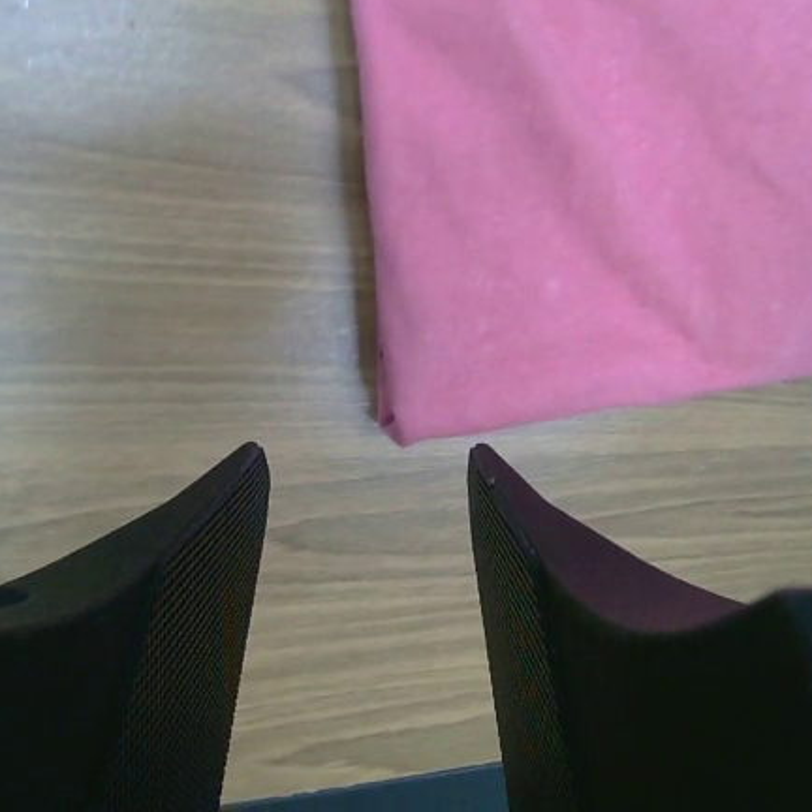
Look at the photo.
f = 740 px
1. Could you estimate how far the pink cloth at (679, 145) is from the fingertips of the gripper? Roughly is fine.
6 in.
